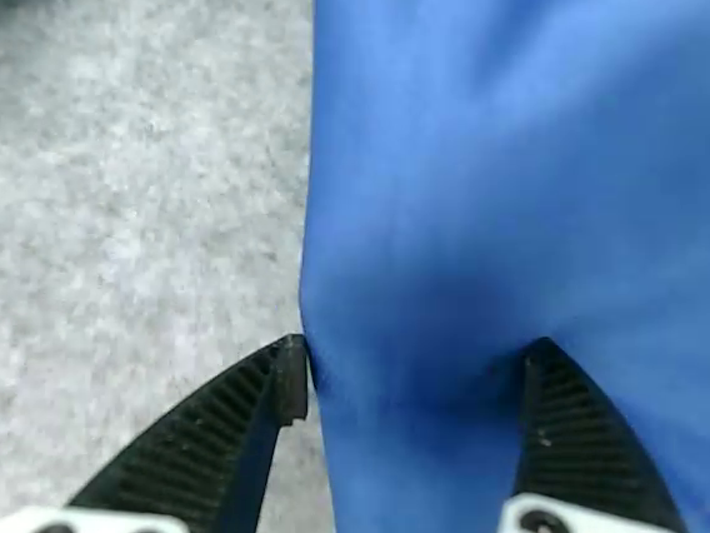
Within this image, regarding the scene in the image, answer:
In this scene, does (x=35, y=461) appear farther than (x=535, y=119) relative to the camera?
Yes

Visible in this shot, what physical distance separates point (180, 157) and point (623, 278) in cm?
9.1

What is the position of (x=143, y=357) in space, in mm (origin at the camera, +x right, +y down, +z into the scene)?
(-49, 21, 130)

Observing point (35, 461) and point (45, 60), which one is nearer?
point (45, 60)

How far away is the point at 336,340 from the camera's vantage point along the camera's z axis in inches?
4.85

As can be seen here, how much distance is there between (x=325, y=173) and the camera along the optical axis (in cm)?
11.1

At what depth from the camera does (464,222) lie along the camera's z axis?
0.111 m

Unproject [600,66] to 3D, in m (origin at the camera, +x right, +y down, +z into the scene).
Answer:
(0.042, -0.035, 0.100)

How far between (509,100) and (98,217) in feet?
0.278

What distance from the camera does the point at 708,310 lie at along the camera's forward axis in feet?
0.376

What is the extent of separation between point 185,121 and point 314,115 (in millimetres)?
26

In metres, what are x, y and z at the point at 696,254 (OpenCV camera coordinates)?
(0.064, -0.002, 0.112)

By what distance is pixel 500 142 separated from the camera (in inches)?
4.15

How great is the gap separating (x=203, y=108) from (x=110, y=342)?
5.8cm

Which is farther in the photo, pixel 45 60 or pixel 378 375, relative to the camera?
pixel 378 375

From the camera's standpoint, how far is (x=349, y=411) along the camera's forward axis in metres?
0.131

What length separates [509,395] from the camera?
0.126 m

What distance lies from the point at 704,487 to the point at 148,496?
0.116 meters

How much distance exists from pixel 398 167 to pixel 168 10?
5.2cm

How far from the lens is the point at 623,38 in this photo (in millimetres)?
98

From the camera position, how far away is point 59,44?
0.341 ft
